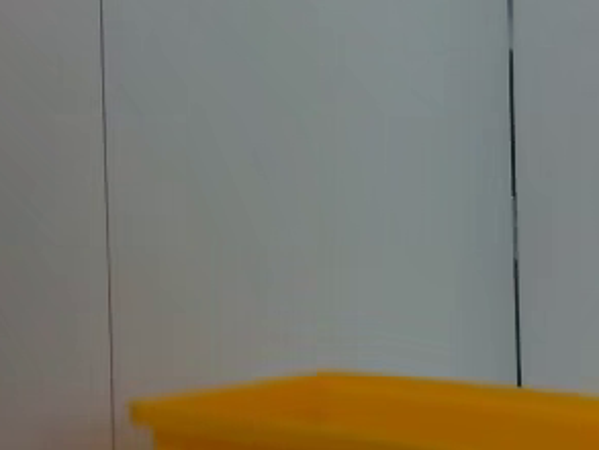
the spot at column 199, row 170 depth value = 66.7 cm
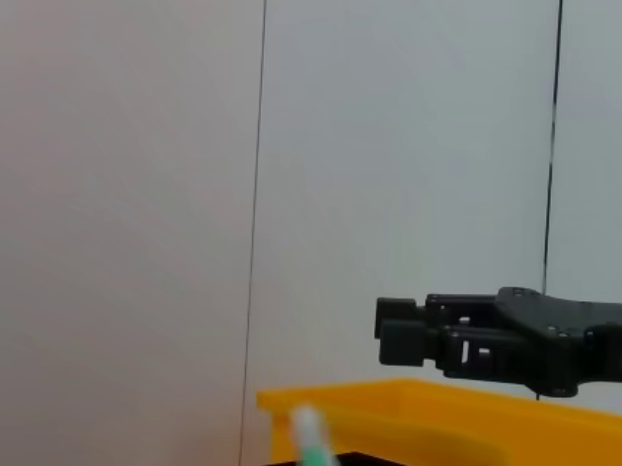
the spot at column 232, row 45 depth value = 58.8 cm
